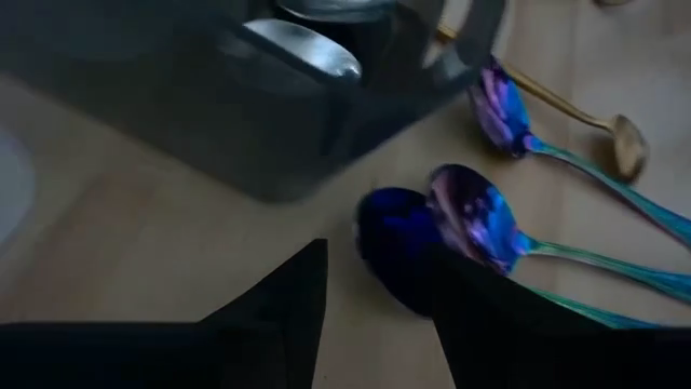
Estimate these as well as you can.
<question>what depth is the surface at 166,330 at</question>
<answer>35 millimetres</answer>
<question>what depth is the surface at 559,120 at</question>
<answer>190 millimetres</answer>
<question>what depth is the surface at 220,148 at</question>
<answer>120 millimetres</answer>
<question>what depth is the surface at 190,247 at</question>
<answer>110 millimetres</answer>
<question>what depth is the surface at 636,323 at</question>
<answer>164 millimetres</answer>
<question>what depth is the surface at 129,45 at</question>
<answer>119 millimetres</answer>
